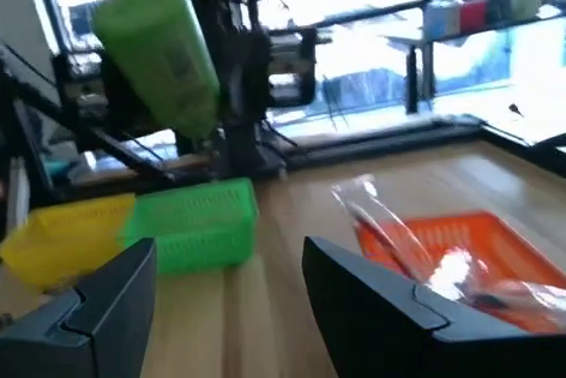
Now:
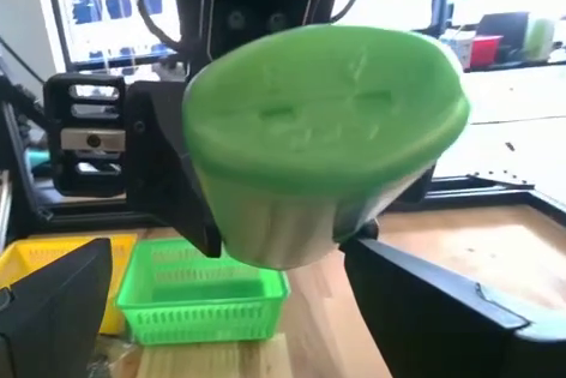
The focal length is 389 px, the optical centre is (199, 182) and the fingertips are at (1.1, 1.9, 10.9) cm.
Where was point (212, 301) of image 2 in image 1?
[197, 231]
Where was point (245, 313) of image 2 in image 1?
[224, 238]
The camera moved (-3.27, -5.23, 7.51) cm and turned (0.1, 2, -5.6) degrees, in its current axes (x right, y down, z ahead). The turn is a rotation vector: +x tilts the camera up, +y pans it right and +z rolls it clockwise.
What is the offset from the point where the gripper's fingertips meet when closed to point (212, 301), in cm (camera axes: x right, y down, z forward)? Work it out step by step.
In image 1: (197, 231)
Lens distortion: small
Corrected for the turn = (197, 231) rotated by (-0.1, -2, 5.6) degrees = (179, 231)
Shift in y = 231 - 301 = -70 px
Pixels from centre = 231 - 182 = 49 px
Depth = (focal length * move down - pixels from centre * move ahead) / shift = (389 * (-5.23) - 49 * 7.51) / (-70) = (-2034.47 - 367.99) / (-70) = -2402.46 / (-70) = 34.3 cm
Right of the camera = (x - centre x) * depth / focal length = (212 - 199) * 34.3 / 389 = 1.1 cm
Down from the camera = (y - centre y) * depth / focal length = (301 - 182) * 34.3 / 389 = 10.5 cm
Offset = (right, down, depth) - fingertips = (1.1, 10.5, 34.3) - (1.1, 1.9, 10.9) = (0.0, 8.6, 23.4) cm
Would the fingertips close on that exact spot? no
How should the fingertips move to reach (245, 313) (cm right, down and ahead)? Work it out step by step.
In image 1: (224, 238)
Lens distortion: small
Corrected for the turn = (224, 238) rotated by (-0.1, -2, 5.6) degrees = (205, 240)
Shift in y = 240 - 313 = -73 px
Pixels from centre = 240 - 182 = 58 px
Depth = (focal length * move down - pixels from centre * move ahead) / shift = (389 * (-5.23) - 58 * 7.51) / (-73) = (-2034.47 - 435.58) / (-73) = -2470.05 / (-73) = 33.8 cm
Right of the camera = (x - centre x) * depth / focal length = (245 - 199) * 33.8 / 389 = 4.0 cm
Down from the camera = (y - centre y) * depth / focal length = (313 - 182) * 33.8 / 389 = 11.4 cm
Offset = (right, down, depth) - fingertips = (4.0, 11.4, 33.8) - (1.1, 1.9, 10.9) = (2.9, 9.5, 22.9) cm
Would the fingertips close on that exact spot? no
